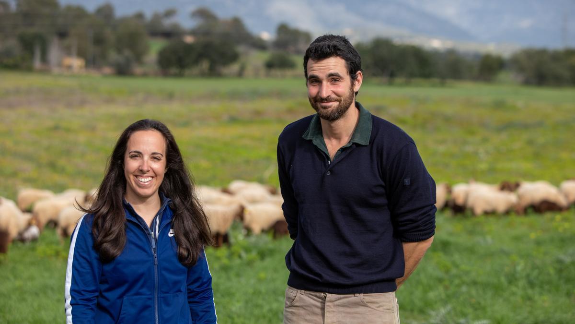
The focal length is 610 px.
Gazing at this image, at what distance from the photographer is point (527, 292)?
8.69 metres

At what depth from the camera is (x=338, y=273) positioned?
3.90 meters

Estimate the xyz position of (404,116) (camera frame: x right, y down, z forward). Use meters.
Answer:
(7.22, -2.82, 37.56)

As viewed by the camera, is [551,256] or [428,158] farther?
[428,158]

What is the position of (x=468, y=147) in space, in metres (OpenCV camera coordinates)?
(8.65, -0.69, 29.02)

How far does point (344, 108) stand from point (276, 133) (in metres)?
26.6

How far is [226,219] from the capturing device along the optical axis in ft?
37.4

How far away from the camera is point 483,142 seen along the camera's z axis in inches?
1214

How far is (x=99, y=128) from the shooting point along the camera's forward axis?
1156 inches

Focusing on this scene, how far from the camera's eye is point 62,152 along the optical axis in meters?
22.6

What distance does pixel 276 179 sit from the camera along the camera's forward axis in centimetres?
1977

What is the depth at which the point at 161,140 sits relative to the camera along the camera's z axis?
387 cm

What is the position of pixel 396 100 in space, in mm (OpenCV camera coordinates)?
(8374, -4769, 46844)

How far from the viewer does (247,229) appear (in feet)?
40.7

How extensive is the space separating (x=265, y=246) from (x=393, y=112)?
29045mm

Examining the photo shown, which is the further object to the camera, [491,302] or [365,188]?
[491,302]

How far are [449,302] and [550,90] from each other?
71.6m

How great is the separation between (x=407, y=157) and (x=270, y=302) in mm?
4777

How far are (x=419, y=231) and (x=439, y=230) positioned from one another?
970cm

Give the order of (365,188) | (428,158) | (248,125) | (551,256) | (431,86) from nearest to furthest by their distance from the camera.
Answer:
(365,188) → (551,256) → (428,158) → (248,125) → (431,86)

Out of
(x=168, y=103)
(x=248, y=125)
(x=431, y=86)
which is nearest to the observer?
(x=248, y=125)

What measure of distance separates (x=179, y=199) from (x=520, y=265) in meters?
7.31

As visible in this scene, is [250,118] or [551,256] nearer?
[551,256]
